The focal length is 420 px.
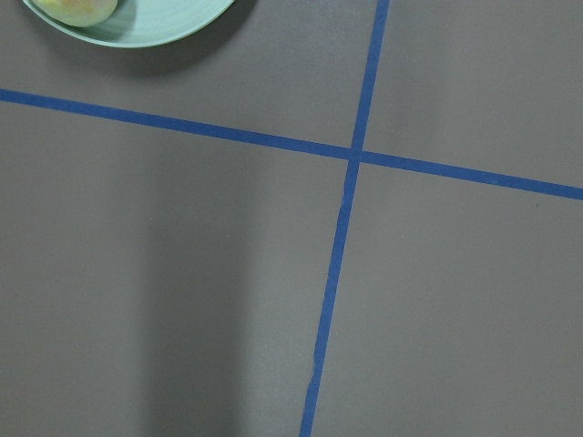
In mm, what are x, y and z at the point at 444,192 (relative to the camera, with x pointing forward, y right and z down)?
(365, 132, -21)

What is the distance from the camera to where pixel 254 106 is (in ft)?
1.193

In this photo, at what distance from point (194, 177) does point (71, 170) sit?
0.108 m

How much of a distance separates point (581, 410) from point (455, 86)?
310mm

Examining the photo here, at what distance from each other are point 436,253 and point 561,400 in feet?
0.572

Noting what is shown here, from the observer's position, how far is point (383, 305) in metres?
0.371

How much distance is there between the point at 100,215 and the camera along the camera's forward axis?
369mm

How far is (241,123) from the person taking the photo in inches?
14.36

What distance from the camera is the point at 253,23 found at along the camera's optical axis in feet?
1.183

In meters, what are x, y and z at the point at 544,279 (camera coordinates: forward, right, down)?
(0.368, 0.222, 0.055)

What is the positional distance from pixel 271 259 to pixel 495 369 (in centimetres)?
22.1

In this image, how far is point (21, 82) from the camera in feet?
1.195

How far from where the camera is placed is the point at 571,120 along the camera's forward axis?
362mm

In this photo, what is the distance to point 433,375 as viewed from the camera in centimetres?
37.3

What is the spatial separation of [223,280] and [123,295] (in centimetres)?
9.0

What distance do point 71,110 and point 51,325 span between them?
0.191 meters

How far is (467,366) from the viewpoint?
1.222 feet

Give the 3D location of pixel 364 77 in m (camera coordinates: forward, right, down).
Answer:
(0.362, 0.063, -0.120)
